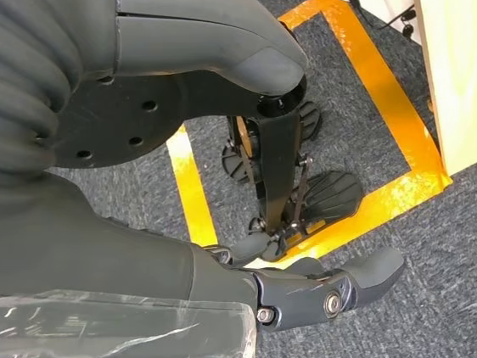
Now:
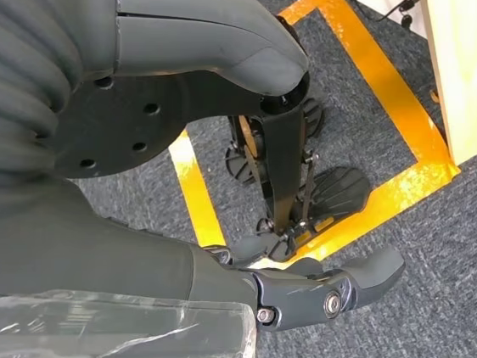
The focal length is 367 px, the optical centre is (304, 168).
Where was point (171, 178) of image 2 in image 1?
[166, 172]
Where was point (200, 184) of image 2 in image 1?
[196, 180]
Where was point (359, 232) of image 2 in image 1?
[349, 236]
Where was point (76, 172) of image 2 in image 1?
[73, 162]
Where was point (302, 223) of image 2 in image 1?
[294, 225]
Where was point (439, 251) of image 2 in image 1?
[427, 259]
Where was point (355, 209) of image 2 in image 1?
[346, 213]
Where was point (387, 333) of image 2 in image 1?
[371, 338]
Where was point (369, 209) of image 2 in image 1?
[361, 215]
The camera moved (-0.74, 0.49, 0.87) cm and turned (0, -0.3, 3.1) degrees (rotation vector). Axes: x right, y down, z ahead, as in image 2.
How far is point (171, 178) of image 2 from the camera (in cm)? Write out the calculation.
Same point in image 1: (166, 172)
Lens distortion: small
Without the rotation = (166, 172) rotated by (0, 0.3, -3.1) degrees = (169, 179)
Parallax in x = 169 - 171 = -2 px, too small to triangulate
Estimated depth ≈ 110.3 cm
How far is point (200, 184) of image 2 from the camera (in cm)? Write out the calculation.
Same point in image 1: (196, 180)
Lens distortion: small
Without the rotation = (196, 180) rotated by (0, 0.3, -3.1) degrees = (199, 186)
Parallax in y = 186 - 184 = 2 px, too small to triangulate
Estimated depth ≈ 104.9 cm
